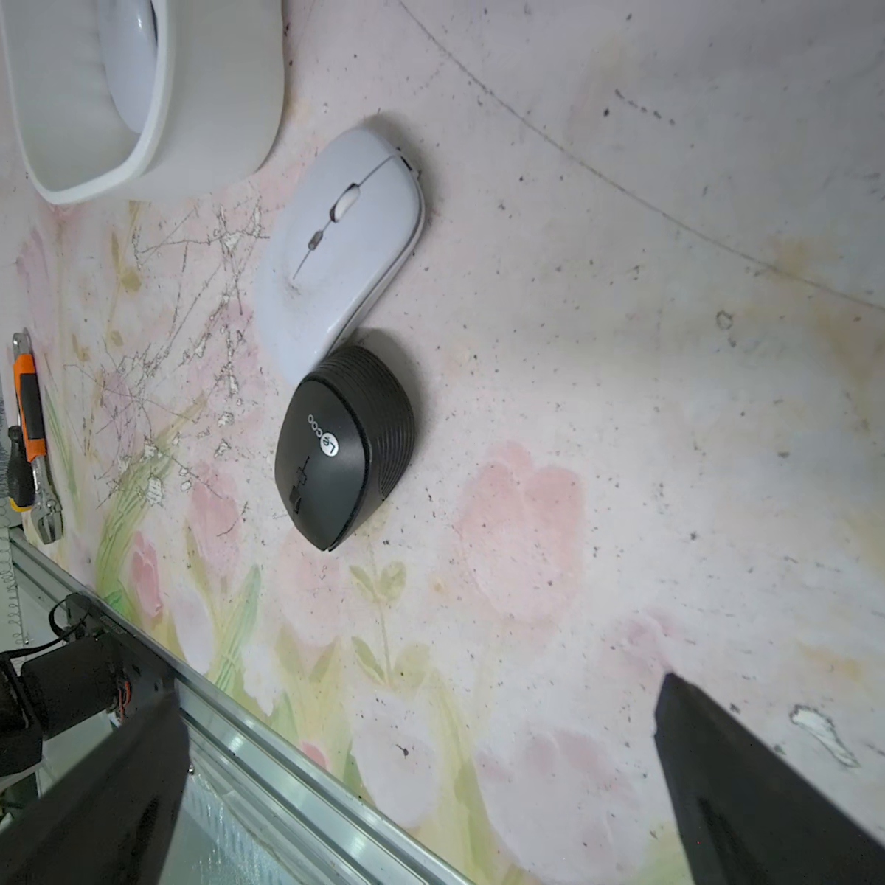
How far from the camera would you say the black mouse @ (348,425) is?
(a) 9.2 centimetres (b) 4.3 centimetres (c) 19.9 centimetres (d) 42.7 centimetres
(c)
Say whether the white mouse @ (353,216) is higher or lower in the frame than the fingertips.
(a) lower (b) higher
(b)
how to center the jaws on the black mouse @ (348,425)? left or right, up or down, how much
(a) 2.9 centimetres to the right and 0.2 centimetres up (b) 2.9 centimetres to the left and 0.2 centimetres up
(b)
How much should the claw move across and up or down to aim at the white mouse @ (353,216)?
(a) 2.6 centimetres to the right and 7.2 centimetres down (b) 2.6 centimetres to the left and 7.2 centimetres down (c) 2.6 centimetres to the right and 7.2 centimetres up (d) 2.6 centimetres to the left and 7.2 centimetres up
(d)
